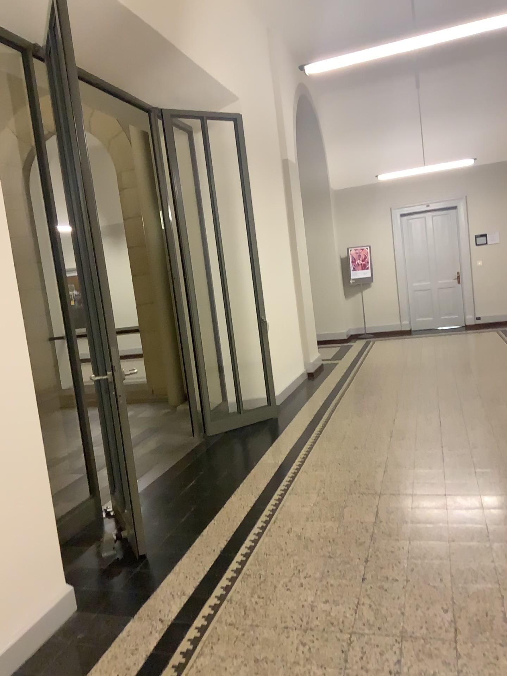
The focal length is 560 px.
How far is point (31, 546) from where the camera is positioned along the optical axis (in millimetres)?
2498

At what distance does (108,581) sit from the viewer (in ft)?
9.58

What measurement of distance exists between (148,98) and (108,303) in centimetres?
245

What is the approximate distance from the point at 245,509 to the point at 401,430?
1.81 metres

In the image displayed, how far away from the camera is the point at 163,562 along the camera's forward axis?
3.05 m

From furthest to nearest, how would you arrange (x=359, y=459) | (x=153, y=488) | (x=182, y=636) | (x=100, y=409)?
(x=359, y=459) → (x=153, y=488) → (x=100, y=409) → (x=182, y=636)

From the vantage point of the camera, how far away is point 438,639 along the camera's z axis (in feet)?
7.23

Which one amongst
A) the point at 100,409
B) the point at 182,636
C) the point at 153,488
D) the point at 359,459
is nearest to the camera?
the point at 182,636

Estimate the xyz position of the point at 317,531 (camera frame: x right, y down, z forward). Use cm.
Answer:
(37, 114, 321)

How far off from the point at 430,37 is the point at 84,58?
240cm

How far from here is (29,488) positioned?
8.13 ft

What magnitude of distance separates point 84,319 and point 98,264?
319mm

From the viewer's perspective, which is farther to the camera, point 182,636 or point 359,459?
point 359,459

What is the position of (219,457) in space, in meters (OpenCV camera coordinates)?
(-0.28, 1.05, 4.68)

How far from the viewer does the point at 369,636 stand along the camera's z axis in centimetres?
226

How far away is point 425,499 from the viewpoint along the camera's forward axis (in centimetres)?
345

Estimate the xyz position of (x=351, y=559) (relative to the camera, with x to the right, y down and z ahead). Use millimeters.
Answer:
(502, 1163, 2852)

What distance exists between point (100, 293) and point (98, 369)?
1.59 ft

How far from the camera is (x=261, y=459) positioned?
451 centimetres

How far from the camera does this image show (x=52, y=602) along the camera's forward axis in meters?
2.59

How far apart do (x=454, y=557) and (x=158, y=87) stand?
4129 mm

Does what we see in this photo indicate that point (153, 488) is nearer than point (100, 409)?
No

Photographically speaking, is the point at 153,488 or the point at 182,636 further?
the point at 153,488
